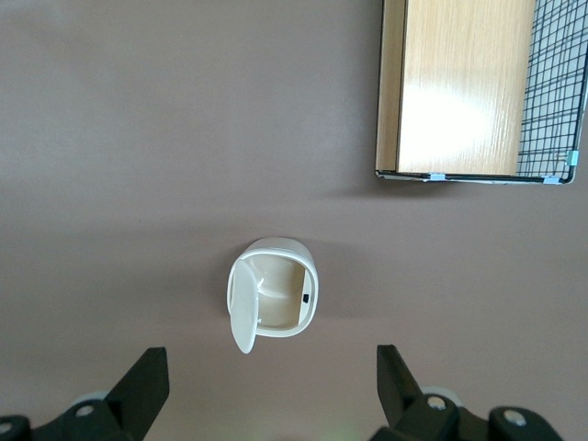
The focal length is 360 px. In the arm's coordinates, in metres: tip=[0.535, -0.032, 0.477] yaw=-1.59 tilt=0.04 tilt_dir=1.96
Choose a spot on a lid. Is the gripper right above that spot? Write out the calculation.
Lid: at (245, 298)
Where the gripper would land: (303, 212)
Gap right in the picture ≈ -0.081 m
Gap up in the picture ≈ -0.107 m
Picture right, in the arm's axes = (cos(yaw), sin(yaw)) = (cos(-1.59), sin(-1.59)) = (-0.019, -1.000)
Picture up, in the arm's axes = (-sin(yaw), cos(yaw)) = (1.000, -0.019)
Move = gap right × picture right + gap up × picture up = -0.081 × (-0.019, -1.000) + (-0.107) × (1.000, -0.019) = (-0.105, 0.083) m
Goal = tip + move = (0.535, -0.032) + (-0.105, 0.083) = (0.430, 0.051) m
Distance to move = √((-0.105)² + 0.083²) = 0.134 m
Lined up (within 0.02 m)? 0.134 ≥ 0.02, so no
